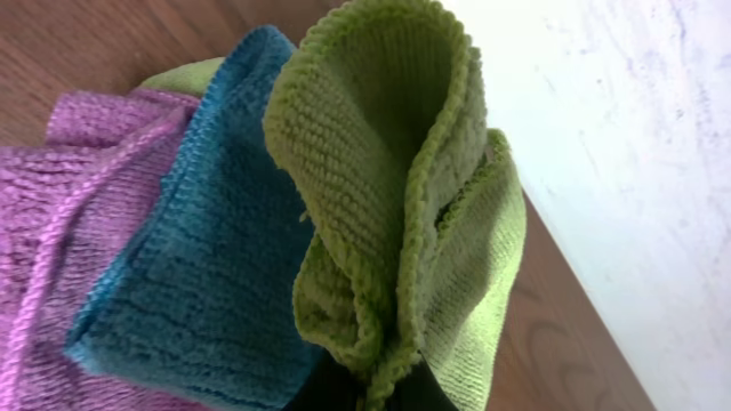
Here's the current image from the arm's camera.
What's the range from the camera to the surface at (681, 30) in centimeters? The camera is 24.3 cm from the surface at (681, 30).
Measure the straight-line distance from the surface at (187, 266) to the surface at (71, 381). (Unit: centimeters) It comes to 5.2 cm.
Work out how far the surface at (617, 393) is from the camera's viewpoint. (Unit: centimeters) About 58.4 cm from the camera.
